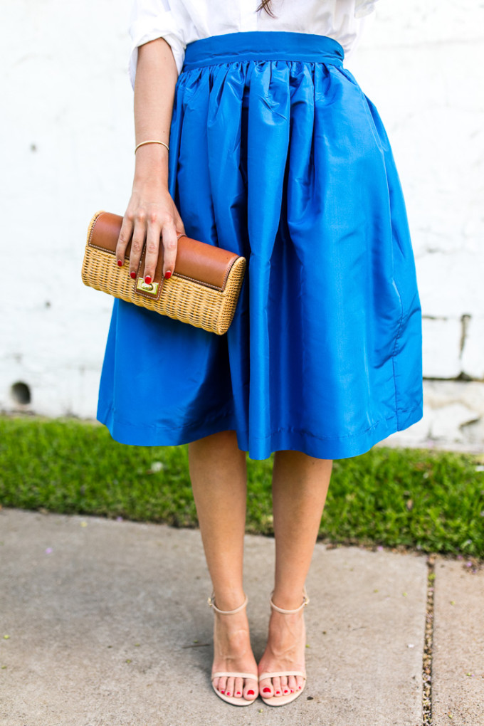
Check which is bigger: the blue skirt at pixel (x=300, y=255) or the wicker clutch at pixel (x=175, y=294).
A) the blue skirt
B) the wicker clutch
A)
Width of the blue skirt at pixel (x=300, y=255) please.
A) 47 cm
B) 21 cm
A)
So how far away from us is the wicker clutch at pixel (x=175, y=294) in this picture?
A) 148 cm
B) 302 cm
A)
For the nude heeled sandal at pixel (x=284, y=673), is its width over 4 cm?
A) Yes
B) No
A)
